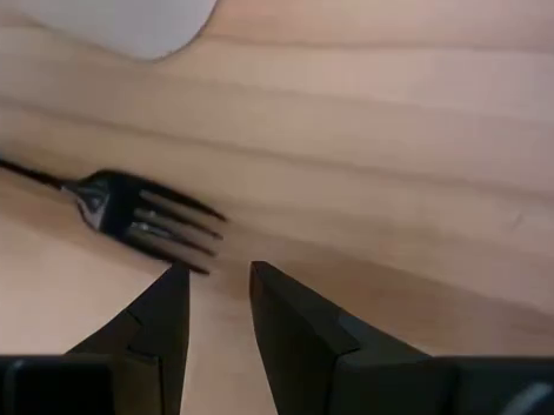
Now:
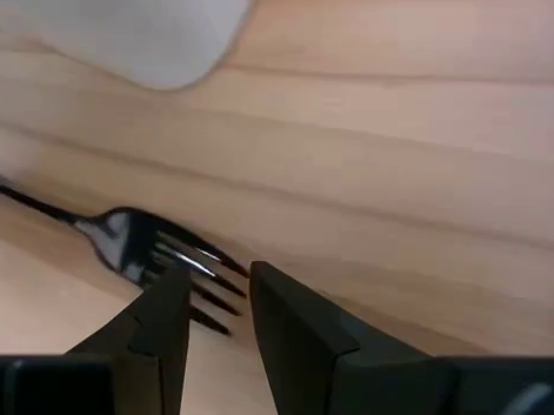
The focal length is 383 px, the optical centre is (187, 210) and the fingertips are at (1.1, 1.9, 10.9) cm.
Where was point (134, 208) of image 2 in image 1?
[117, 171]
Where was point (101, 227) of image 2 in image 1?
[86, 190]
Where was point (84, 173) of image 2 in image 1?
[68, 139]
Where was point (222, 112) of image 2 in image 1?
[205, 79]
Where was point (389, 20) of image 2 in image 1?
out of view
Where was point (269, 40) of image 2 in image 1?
[247, 13]
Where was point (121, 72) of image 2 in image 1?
[104, 43]
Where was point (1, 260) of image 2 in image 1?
out of view
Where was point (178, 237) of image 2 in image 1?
[160, 195]
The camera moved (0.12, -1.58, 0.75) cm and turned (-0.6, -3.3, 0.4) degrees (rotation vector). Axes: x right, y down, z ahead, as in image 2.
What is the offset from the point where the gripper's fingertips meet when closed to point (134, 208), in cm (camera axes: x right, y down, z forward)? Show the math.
In image 1: (117, 171)
Lens distortion: small
Corrected for the turn = (117, 171) rotated by (0.6, 3.3, -0.4) degrees = (139, 168)
Shift in y = 168 - 208 = -40 px
Pixels from centre = 168 - 210 = -42 px
Depth = (focal length × move down - pixels from centre × move ahead) / shift = (383 × (-1.58) - (-42) × 0.75) / (-40) = (-605.14 - (-31.5)) / (-40) = -573.64 / (-40) = 14.3 cm
Right of the camera = (x - centre x) × depth / focal length = (134 - 187) × 14.3 / 383 = -2.0 cm
Down from the camera = (y - centre y) × depth / focal length = (208 - 210) × 14.3 / 383 = -0.1 cm
From the fingertips = (right, down, depth) - fingertips = (-2.0, -0.1, 14.3) - (1.1, 1.9, 10.9) = (-3.1, -2.0, 3.4) cm
Would the fingertips close on that exact spot? no
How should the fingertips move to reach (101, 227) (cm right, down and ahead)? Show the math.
In image 1: (86, 190)
Lens distortion: small
Corrected for the turn = (86, 190) rotated by (0.6, 3.3, -0.4) degrees = (109, 187)
Shift in y = 187 - 227 = -40 px
Pixels from centre = 187 - 210 = -23 px
Depth = (focal length × move down - pixels from centre × move ahead) / shift = (383 × (-1.58) - (-23) × 0.75) / (-40) = (-605.14 - (-17.25)) / (-40) = -587.89 / (-40) = 14.7 cm
Right of the camera = (x - centre x) × depth / focal length = (101 - 187) × 14.7 / 383 = -3.3 cm
Down from the camera = (y - centre y) × depth / focal length = (227 - 210) × 14.7 / 383 = 0.7 cm
From the fingertips = (right, down, depth) - fingertips = (-3.3, 0.7, 14.7) - (1.1, 1.9, 10.9) = (-4.4, -1.2, 3.8) cm
Would the fingertips close on that exact spot? no
